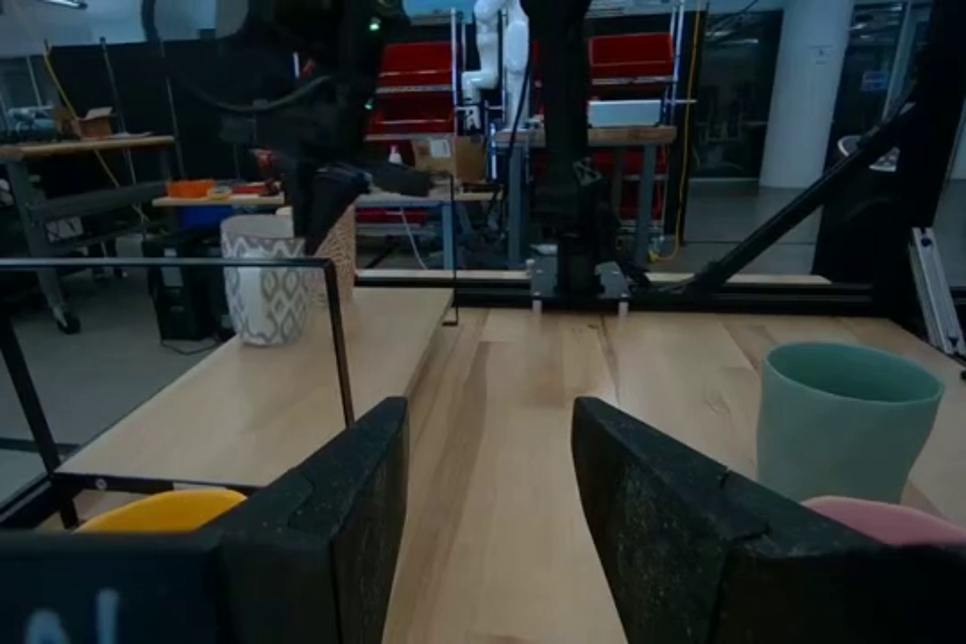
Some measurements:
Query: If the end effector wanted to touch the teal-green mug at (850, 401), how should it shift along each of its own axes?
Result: right 0.200 metres / down 0.083 metres / forward 0.174 metres
